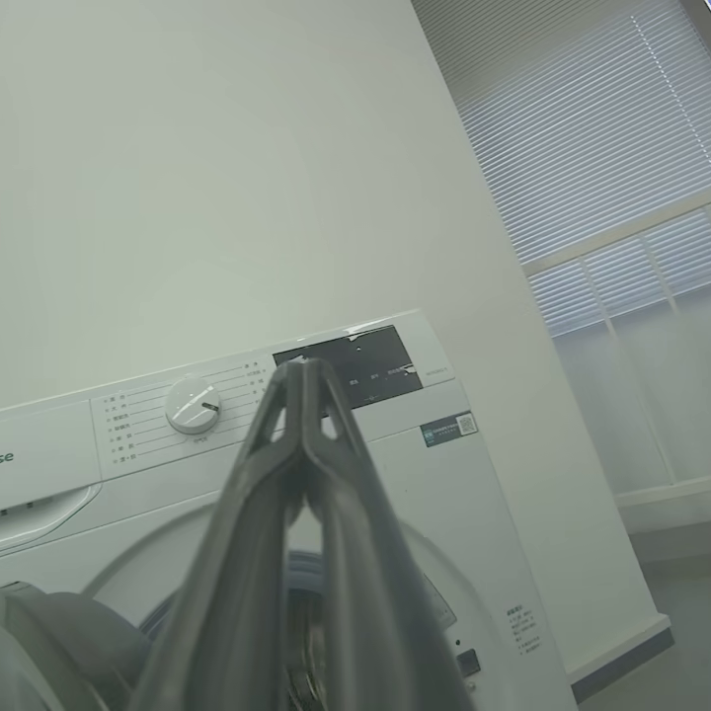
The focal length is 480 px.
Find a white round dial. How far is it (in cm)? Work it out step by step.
Position in the image: (195, 396)
Edge pixels: (193, 378), (193, 434)
Apparent size = 434 - 378 = 56 px
Actual size ≈ 5.6 cm
Distance from the camera = focal length * actual size / apparent size = 480 * 5.6 / 56 = 48.0 cm
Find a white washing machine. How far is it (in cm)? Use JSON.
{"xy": [49, 492], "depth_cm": 44.4}
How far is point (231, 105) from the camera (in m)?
1.201
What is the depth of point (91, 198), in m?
1.057
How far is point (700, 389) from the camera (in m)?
1.653
